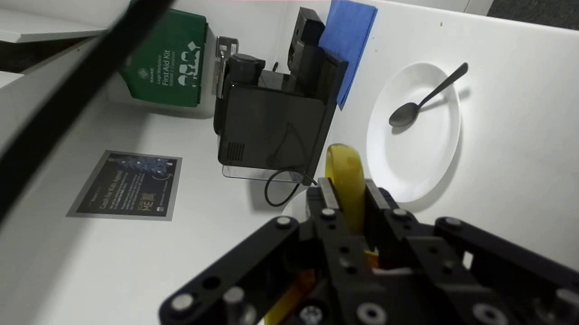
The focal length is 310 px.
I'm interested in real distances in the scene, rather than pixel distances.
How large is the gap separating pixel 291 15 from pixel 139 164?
2.422 ft

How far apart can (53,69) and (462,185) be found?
0.911 metres

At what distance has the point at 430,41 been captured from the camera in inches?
16.36

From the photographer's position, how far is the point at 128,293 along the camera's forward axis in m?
0.583

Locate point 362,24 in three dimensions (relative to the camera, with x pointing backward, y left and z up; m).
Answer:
(-0.599, -0.149, 0.267)

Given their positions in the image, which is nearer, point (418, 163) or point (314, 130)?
point (418, 163)

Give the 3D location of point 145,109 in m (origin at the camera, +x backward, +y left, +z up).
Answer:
(-1.264, 0.567, 0.214)

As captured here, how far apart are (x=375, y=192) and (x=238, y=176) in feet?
1.972

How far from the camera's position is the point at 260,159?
27.90 inches

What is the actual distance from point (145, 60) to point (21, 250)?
75.3 centimetres

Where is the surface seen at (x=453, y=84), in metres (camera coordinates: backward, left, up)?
(-0.346, -0.189, 0.087)

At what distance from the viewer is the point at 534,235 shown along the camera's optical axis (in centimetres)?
26.7

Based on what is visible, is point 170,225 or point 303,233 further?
point 170,225

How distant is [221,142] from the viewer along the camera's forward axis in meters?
0.670

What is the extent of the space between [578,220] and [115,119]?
1.254 meters

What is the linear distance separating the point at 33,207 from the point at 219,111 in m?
0.481

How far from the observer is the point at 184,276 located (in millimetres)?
647

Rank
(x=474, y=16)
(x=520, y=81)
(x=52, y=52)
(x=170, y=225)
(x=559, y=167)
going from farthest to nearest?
1. (x=52, y=52)
2. (x=170, y=225)
3. (x=474, y=16)
4. (x=520, y=81)
5. (x=559, y=167)

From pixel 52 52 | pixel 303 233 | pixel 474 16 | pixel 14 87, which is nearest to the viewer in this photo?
pixel 303 233

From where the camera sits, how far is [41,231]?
2.142 feet

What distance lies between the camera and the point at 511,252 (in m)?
0.103

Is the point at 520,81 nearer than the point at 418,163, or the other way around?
the point at 520,81

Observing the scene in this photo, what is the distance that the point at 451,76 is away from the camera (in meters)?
0.342
